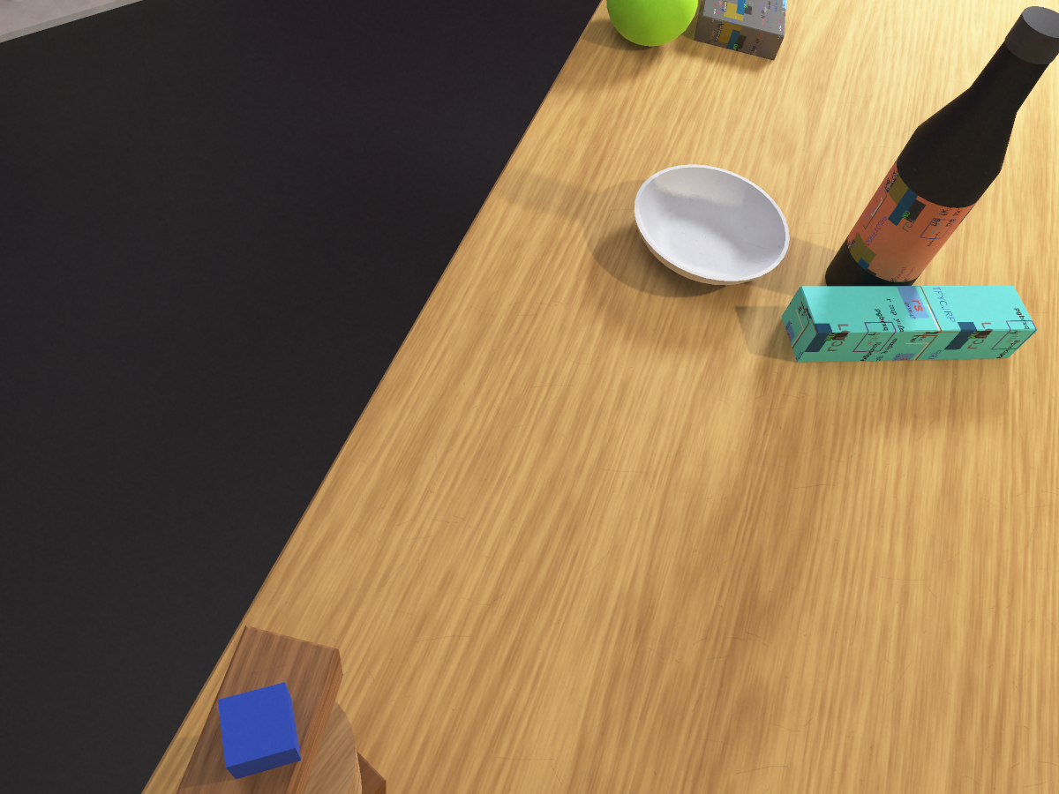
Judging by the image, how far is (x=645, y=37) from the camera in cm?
78.0

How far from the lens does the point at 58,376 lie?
1582mm

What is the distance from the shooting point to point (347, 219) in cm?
189.0

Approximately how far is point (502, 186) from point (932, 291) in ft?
1.102

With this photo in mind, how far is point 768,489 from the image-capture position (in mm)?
563

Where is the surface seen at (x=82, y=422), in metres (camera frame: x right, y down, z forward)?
(-0.805, 0.045, 1.538)

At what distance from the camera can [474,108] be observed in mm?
2149

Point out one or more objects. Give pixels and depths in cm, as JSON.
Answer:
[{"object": "bowl", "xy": [710, 224], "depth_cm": 68.6}, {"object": "bottle", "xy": [946, 164], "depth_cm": 54.4}]

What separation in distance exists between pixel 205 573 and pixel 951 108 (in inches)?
50.59

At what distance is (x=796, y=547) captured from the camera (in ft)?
1.779

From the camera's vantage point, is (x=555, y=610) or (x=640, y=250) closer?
(x=555, y=610)

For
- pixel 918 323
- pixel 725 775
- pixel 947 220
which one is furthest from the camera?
pixel 918 323

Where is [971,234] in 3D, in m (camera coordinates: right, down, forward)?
(0.377, -0.139, 0.729)

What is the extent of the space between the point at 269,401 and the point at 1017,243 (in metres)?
1.274

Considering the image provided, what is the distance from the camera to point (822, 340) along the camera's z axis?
23.79 inches

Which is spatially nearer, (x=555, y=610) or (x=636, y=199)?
(x=555, y=610)

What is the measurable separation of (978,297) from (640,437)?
0.936 ft

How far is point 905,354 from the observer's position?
63.3cm
